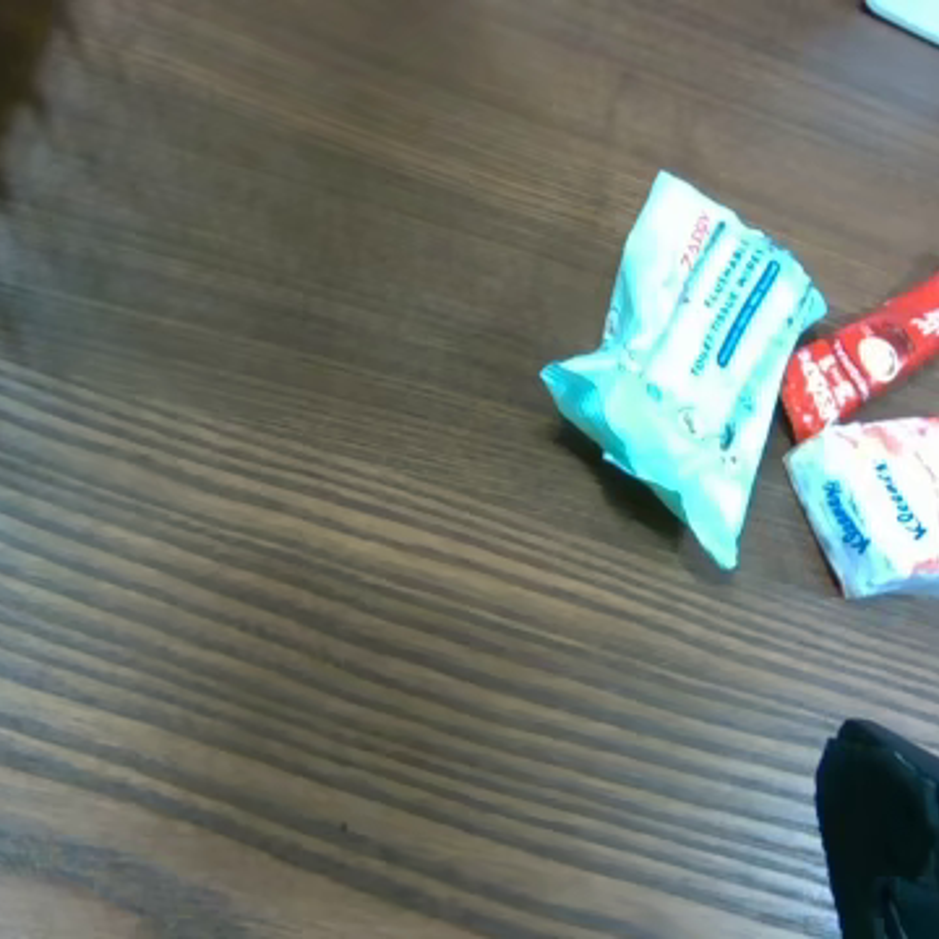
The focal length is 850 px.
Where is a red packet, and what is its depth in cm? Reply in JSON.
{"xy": [846, 366], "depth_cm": 31.1}
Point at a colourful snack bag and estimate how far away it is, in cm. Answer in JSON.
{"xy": [674, 389], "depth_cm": 25.9}
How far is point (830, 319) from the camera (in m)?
0.337
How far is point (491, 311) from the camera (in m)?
0.293
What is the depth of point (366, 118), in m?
0.316
